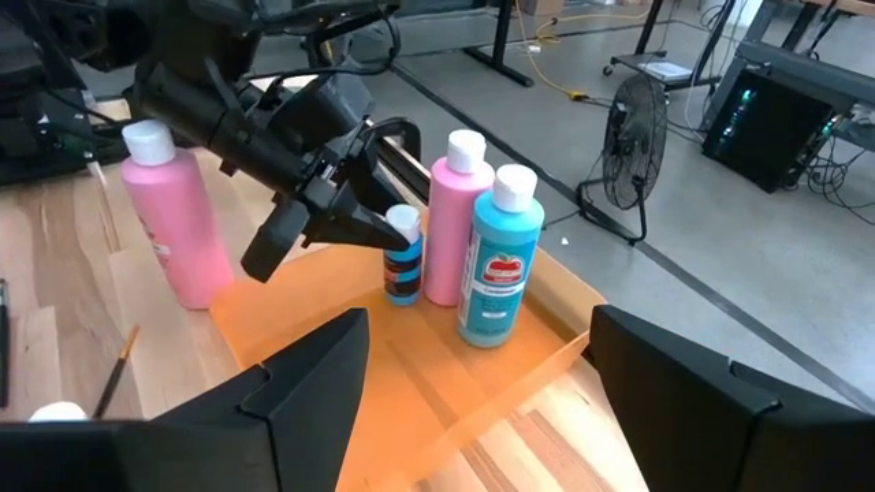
In this shot, which object is farther from the gripper's fingertips, the translucent orange tray near [451, 369] or the teal bottle near [499, 260]?
Answer: the translucent orange tray
Relative to the photo, should the pink bottle near [451, 217] be pushed down or up so it arrives at the translucent orange tray near [451, 369]?
Answer: down
